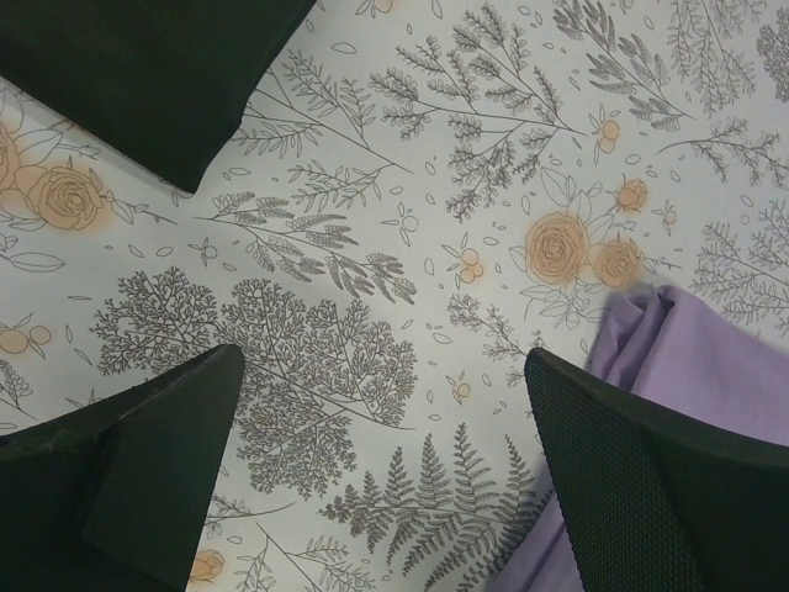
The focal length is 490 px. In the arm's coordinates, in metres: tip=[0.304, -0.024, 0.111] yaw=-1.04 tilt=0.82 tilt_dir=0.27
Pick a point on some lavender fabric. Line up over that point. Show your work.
Lavender fabric: at (663, 348)
Where the gripper would land: (332, 319)
Offset right in the image ≈ 0.170 m
Offset up in the image ≈ -0.016 m
Image right, in the arm's axes = (cos(yaw), sin(yaw)) = (cos(-1.04), sin(-1.04)) = (0.506, -0.862)
Image up, in the arm's axes = (-sin(yaw), cos(yaw)) = (0.862, 0.506)
Move = offset right × image right + offset up × image up = 0.170 × (0.506, -0.862) + (-0.016) × (0.862, 0.506) = (0.072, -0.155) m
Goal = tip + move = (0.304, -0.024) + (0.072, -0.155) = (0.376, -0.179) m
Length of the move = √(0.072² + (-0.155)²) = 0.171 m
Lined up already (within 0.02 m)? 0.171 ≥ 0.02, so no
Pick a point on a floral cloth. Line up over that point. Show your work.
Floral cloth: at (428, 204)
Where the gripper would land: (332, 319)
Offset right in the image ≈ 0.049 m
Offset up in the image ≈ 0.058 m
Image right, in the arm's axes = (cos(yaw), sin(yaw)) = (cos(-1.04), sin(-1.04)) = (0.506, -0.862)
Image up, in the arm's axes = (-sin(yaw), cos(yaw)) = (0.862, 0.506)
Move = offset right × image right + offset up × image up = 0.049 × (0.506, -0.862) + 0.058 × (0.862, 0.506) = (0.075, -0.013) m
Goal = tip + move = (0.304, -0.024) + (0.075, -0.013) = (0.379, -0.037) m
Length of the move = √(0.075² + (-0.013)²) = 0.076 m
Lined up already (within 0.02 m)? 0.076 ≥ 0.02, so no
